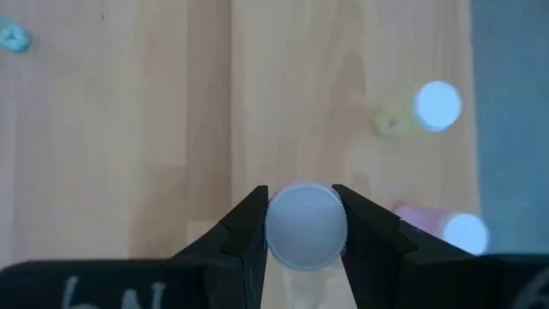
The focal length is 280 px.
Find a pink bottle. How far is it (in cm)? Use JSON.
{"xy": [458, 227], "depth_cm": 14.8}
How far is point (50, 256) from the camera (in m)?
0.228
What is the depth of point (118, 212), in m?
0.234
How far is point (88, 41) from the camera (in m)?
0.240
